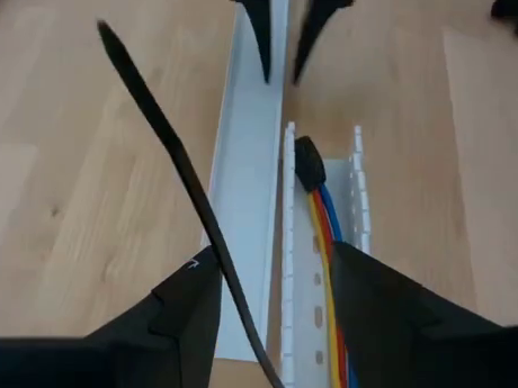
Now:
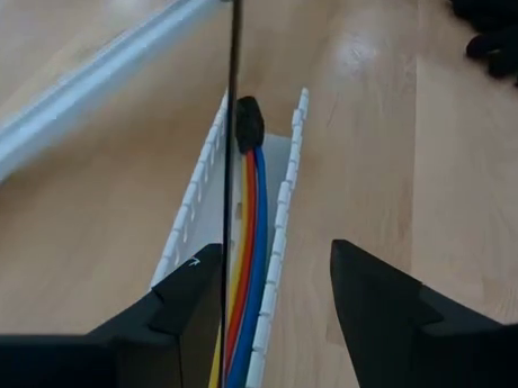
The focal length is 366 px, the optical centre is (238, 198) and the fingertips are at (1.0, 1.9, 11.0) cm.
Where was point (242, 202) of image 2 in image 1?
[318, 236]
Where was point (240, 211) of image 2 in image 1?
[318, 245]
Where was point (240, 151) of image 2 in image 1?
[306, 189]
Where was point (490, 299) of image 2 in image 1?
out of view
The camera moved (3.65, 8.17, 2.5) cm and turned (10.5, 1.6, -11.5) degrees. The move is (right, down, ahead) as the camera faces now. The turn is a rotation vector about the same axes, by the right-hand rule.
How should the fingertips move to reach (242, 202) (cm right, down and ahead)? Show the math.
In image 1: (318, 236)
Lens distortion: small
With the camera's turn undone = (318, 236) rotated by (-10.5, -1.6, 11.5) degrees = (294, 320)
Parallax in y = 320 − 202 = 118 px
Pixels from centre = 320 − 198 = 122 px
Depth = (focal length × move down − pixels from centre × move ahead) / parallax = (366 × 8.17 − 122 × 2.5) / 118 = (2990.22 − 305) / 118 = 2685.22 / 118 = 22.8 cm
Right of the camera = (x − centre x) × depth / focal length = (242 − 238) × 22.8 / 366 = 0.2 cm
Down from the camera = (y − centre y) × depth / focal length = (202 − 198) × 22.8 / 366 = 0.2 cm
Offset = (right, down, depth) − fingertips = (0.2, 0.2, 22.8) − (1.0, 1.9, 11.0) = (-0.8, -1.7, 11.8) cm
Between the fingers? no
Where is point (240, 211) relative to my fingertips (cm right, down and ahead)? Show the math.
In image 1: (318, 245)
Lens distortion: small
With the camera's turn undone = (318, 245) rotated by (-10.5, -1.6, 11.5) degrees = (292, 330)
Parallax in y = 330 − 211 = 119 px
Pixels from centre = 330 − 198 = 132 px
Depth = (focal length × move down − pixels from centre × move ahead) / parallax = (366 × 8.17 − 132 × 2.5) / 119 = (2990.22 − 330) / 119 = 2660.22 / 119 = 22.4 cm
Right of the camera = (x − centre x) × depth / focal length = (240 − 238) × 22.4 / 366 = 0.1 cm
Down from the camera = (y − centre y) × depth / focal length = (211 − 198) × 22.4 / 366 = 0.8 cm
Offset = (right, down, depth) − fingertips = (0.1, 0.8, 22.4) − (1.0, 1.9, 11.0) = (-0.9, -1.1, 11.4) cm
Between the fingers? no
